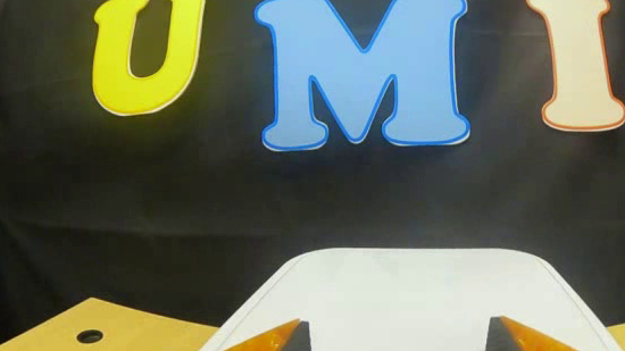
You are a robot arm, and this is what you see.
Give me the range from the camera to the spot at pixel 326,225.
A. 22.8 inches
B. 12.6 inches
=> A.
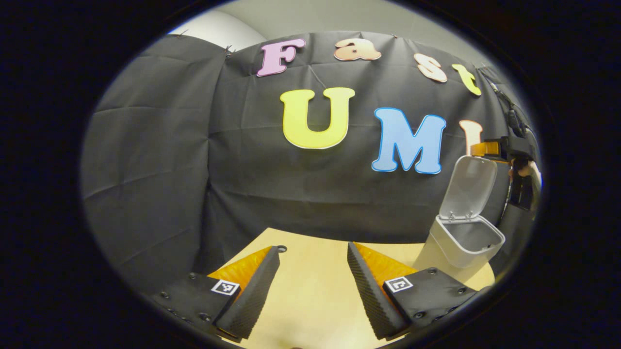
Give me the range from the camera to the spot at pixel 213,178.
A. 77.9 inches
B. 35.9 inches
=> B.
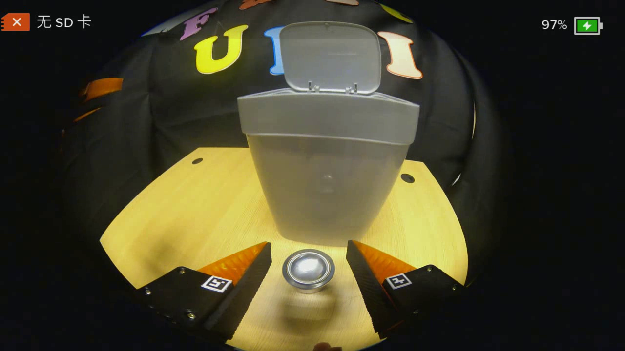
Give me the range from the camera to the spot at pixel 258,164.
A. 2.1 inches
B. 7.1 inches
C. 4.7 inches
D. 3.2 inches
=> B.
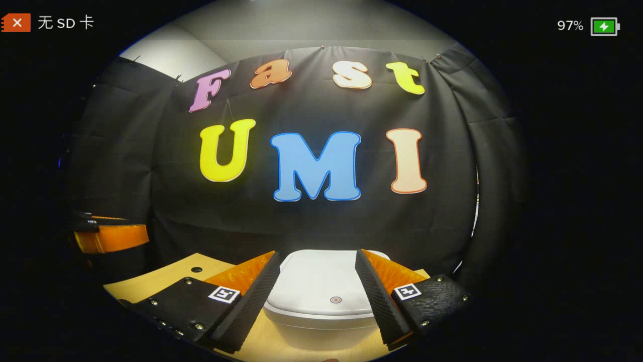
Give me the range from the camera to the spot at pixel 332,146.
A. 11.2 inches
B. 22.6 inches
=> B.
